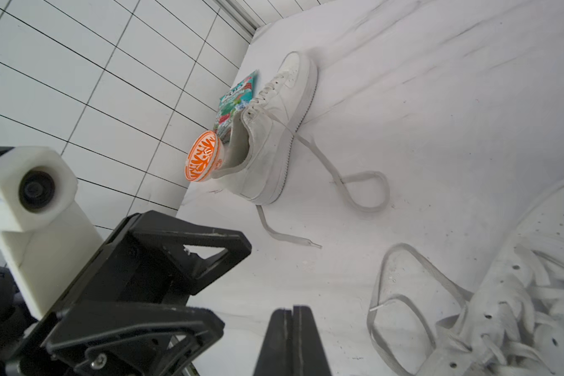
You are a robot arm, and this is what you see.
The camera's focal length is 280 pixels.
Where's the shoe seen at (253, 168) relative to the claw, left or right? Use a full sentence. Aligning the TCP with the shoe seen at (253, 168) requires a shift to the left.
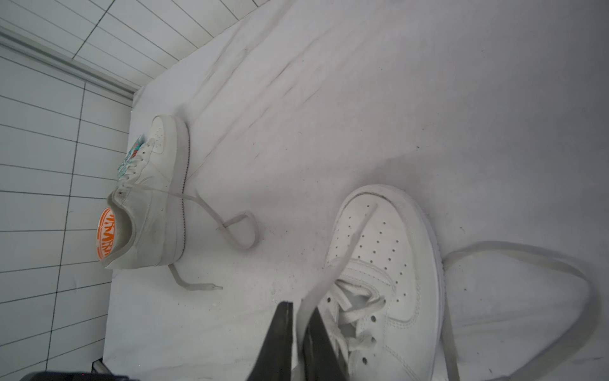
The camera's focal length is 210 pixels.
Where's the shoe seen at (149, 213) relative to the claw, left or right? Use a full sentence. Aligning the TCP with the shoe seen at (149, 213) requires a shift to the left.
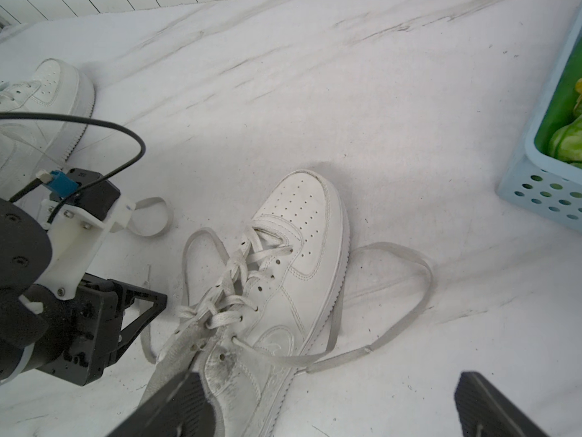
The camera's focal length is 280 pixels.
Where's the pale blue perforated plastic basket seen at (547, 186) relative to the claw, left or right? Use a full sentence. Aligning the TCP with the pale blue perforated plastic basket seen at (547, 186) requires a shift to the right.
